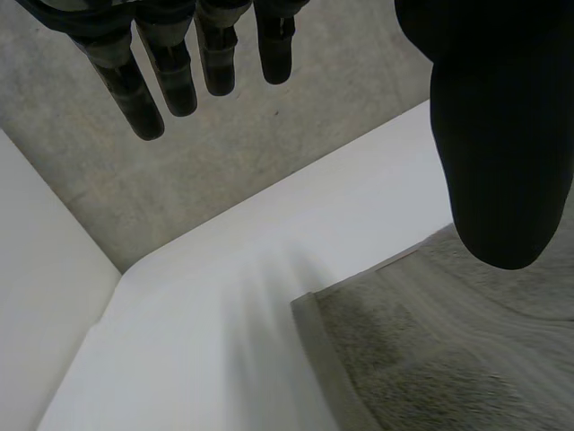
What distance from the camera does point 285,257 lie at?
14.03 inches

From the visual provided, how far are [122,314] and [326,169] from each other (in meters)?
0.34

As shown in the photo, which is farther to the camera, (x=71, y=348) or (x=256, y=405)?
(x=71, y=348)

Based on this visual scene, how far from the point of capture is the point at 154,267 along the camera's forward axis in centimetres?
52.1

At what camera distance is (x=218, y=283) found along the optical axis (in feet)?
1.24

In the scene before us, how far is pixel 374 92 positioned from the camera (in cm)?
58.4

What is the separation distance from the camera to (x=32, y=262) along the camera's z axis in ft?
1.35

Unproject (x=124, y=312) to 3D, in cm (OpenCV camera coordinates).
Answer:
(-20.0, 11.5, 42.8)

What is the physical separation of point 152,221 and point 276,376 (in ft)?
1.40

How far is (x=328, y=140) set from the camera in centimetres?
59.5

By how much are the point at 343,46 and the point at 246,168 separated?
246mm

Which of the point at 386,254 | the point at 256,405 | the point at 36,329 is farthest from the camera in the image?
the point at 36,329

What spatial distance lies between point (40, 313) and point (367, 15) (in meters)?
0.60

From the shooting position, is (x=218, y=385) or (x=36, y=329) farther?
(x=36, y=329)

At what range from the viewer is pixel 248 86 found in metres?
0.54

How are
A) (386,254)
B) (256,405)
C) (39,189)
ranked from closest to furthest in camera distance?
(256,405)
(386,254)
(39,189)

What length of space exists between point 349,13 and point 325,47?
0.198ft

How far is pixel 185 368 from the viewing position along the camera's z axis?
280mm

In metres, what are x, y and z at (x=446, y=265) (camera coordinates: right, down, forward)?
(0.108, 0.032, 0.239)

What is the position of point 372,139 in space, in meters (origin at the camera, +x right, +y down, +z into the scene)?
(0.134, -0.125, 0.556)

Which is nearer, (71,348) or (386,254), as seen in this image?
(386,254)

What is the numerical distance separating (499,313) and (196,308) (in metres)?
0.27

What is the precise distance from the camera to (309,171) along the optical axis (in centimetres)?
56.0
